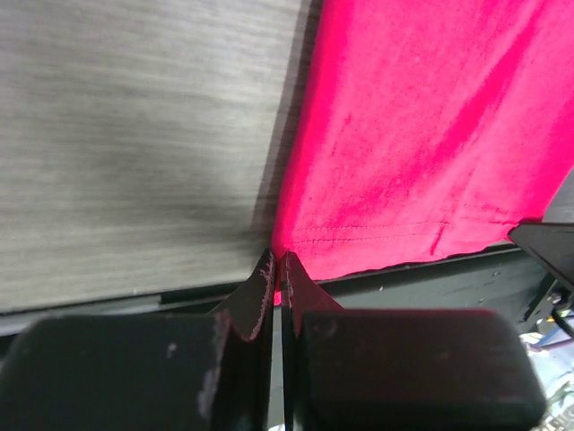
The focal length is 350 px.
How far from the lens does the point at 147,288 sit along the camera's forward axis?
0.132 metres

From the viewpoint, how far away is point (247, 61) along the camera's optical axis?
0.351 ft

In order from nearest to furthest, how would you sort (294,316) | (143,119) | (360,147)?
1. (294,316)
2. (143,119)
3. (360,147)

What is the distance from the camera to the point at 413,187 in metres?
0.162

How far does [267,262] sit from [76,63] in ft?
0.273

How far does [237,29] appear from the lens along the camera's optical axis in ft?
0.331

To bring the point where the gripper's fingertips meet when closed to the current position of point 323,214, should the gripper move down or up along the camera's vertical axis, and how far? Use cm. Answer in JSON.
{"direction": "up", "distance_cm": 2.0}

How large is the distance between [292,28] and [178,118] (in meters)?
0.045

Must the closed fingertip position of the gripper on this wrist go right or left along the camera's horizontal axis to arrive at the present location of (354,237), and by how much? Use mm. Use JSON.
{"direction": "right", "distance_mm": 34}

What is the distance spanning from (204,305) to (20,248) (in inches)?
2.72

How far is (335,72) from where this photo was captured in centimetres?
11.8

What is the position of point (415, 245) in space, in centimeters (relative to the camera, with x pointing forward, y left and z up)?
(18.4, -6.7, -1.5)

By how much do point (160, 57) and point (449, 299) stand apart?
241mm

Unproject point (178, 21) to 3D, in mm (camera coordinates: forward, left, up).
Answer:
(93, 29, 52)

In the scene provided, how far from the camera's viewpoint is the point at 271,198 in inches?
5.41

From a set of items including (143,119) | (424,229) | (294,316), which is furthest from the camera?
(424,229)

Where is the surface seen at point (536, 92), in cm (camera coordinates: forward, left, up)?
(17.4, -12.4, 6.2)

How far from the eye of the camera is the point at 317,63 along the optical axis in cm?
11.5

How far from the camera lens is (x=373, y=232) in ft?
0.540

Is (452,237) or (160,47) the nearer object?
(160,47)

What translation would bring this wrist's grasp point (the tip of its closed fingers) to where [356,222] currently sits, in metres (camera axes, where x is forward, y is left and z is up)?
(0.007, -0.034, 0.016)

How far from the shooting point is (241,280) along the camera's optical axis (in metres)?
0.152

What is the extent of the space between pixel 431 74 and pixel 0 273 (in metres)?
0.165

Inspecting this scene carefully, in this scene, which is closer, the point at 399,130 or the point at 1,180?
the point at 1,180

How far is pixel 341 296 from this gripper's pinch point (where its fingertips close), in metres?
0.057

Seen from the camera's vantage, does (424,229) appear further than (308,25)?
Yes

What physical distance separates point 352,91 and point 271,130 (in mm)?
32
